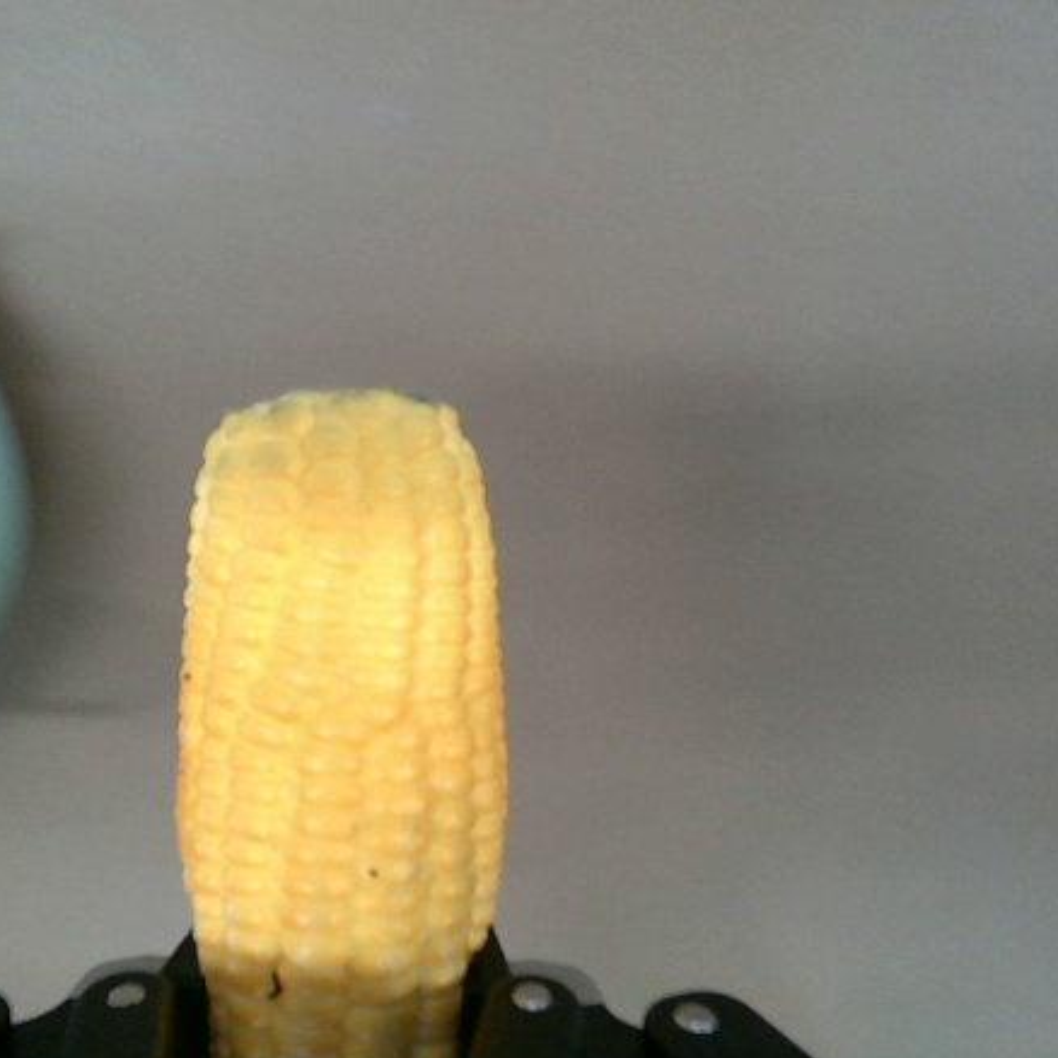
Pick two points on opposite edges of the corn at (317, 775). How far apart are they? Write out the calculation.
True span ≈ 4.2 cm
Edge pixels: (179, 775), (506, 775)
Span in the image = 506 - 179 = 327 px
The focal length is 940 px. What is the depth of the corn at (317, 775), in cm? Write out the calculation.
Depth = focal length × true span / span in the image = 940 × 4.2 / 327 = 12.1 cm
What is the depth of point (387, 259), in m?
0.402
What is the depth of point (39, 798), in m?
0.508
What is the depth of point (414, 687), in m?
0.114
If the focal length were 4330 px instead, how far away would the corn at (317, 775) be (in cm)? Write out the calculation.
Depth = focal length × true span / span in the image = 4330 × 4.2 / 327 = 55.6 cm
